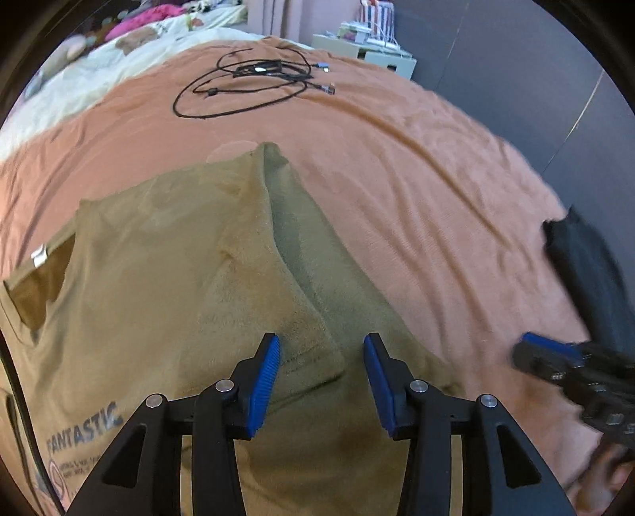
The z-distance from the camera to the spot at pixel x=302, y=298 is 12.5 centimeters.
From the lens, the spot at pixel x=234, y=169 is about 18.7 centimeters away.
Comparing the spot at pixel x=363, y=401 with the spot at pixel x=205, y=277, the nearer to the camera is the spot at pixel x=363, y=401.
